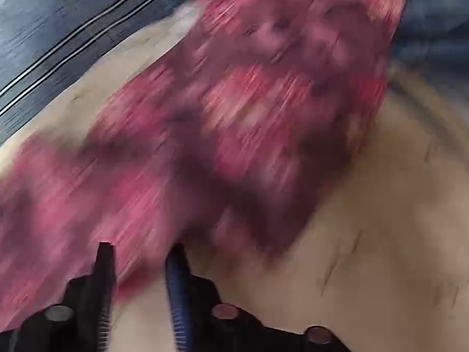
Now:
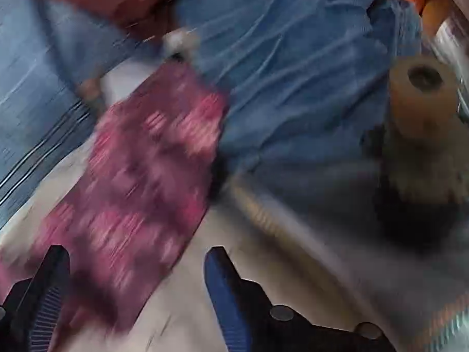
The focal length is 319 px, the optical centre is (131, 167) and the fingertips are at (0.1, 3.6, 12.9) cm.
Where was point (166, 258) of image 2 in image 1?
[352, 143]
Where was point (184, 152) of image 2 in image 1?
[366, 14]
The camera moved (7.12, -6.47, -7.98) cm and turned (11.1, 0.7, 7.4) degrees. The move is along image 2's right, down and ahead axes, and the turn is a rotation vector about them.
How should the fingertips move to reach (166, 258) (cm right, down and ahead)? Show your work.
In image 1: (352, 143)
Lens distortion: too large to triangulate
Estimated depth ≈ 20.8 cm
Right of the camera ≈ 2.4 cm
Down from the camera ≈ 6.1 cm
From the fingertips = (right, down, depth) - fingertips = (2.4, 6.1, 20.8) - (0.1, 3.6, 12.9) = (2.3, 2.5, 7.9) cm
Between the fingers? no
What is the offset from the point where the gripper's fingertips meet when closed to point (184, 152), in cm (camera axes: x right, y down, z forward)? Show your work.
In image 1: (366, 14)
Lens distortion: too large to triangulate
Estimated depth ≈ 23.2 cm
Right of the camera = (x - centre x) * depth / focal length = (184 - 131) * 23.2 / 319 = 3.9 cm
Down from the camera = (y - centre y) * depth / focal length = (152 - 167) * 23.2 / 319 = -1.1 cm
From the fingertips = (right, down, depth) - fingertips = (3.9, -1.1, 23.2) - (0.1, 3.6, 12.9) = (3.8, -4.7, 10.3) cm
Between the fingers? no
